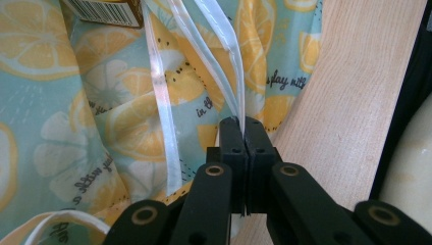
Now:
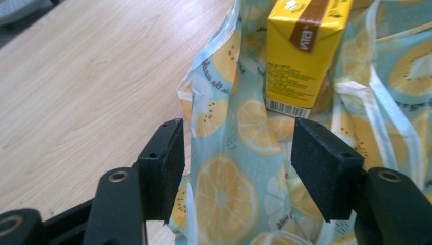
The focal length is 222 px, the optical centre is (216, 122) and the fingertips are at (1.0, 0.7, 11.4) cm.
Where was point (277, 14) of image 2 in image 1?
out of view
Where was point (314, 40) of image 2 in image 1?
out of view
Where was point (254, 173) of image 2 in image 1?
[16, 111]
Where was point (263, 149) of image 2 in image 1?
[41, 71]
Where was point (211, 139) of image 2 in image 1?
out of view
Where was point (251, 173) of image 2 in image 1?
[10, 111]
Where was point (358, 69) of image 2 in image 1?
out of view
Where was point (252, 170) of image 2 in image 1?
[13, 108]
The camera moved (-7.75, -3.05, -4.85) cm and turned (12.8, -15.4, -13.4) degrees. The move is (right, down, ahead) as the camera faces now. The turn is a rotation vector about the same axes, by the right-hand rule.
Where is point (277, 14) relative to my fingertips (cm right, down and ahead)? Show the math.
Same point in image 1: out of view, so can't triangulate
Depth by eye ≈ 12.4 cm
Right of the camera = (x - centre x) · depth / focal length = (277 - 216) · 12.4 / 222 = 3.4 cm
Down from the camera = (y - centre y) · depth / focal length = (14 - 122) · 12.4 / 222 = -6.0 cm
Offset = (right, down, depth) - fingertips = (3.4, -6.0, 12.4) - (1.0, 0.7, 11.4) = (2.4, -6.7, 1.0) cm
Between the fingers? no
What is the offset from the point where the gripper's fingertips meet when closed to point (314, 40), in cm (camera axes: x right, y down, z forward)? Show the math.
Same point in image 1: out of view, so can't triangulate
Depth by eye ≈ 12.4 cm
Right of the camera = (x - centre x) · depth / focal length = (314 - 216) · 12.4 / 222 = 5.5 cm
Down from the camera = (y - centre y) · depth / focal length = (40 - 122) · 12.4 / 222 = -4.6 cm
Offset = (right, down, depth) - fingertips = (5.5, -4.6, 12.4) - (1.0, 0.7, 11.4) = (4.5, -5.3, 1.0) cm
Between the fingers? no
